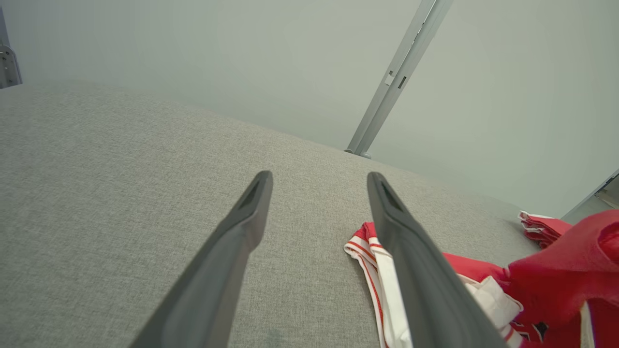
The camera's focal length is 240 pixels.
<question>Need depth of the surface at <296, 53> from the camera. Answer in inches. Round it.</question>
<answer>Approximately 24 in.</answer>
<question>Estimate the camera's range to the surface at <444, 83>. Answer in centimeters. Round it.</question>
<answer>Somewhere near 67 cm.</answer>
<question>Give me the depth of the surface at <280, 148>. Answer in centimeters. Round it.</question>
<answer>Looks like 36 cm.</answer>
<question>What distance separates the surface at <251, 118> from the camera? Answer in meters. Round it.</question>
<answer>Looks like 0.70 m.</answer>
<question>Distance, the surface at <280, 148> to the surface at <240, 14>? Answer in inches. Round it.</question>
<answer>Best guess: 16 in.</answer>
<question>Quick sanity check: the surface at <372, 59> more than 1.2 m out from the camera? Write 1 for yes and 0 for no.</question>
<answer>0</answer>
